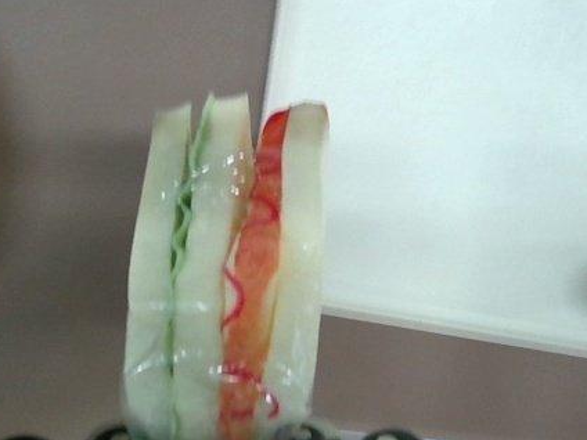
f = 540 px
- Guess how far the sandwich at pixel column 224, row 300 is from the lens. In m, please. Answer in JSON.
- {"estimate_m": 0.119}
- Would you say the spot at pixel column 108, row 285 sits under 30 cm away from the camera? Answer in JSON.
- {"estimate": false}
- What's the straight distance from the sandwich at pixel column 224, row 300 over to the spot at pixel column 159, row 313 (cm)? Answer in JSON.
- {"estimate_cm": 1.5}
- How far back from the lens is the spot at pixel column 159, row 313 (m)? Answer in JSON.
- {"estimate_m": 0.120}
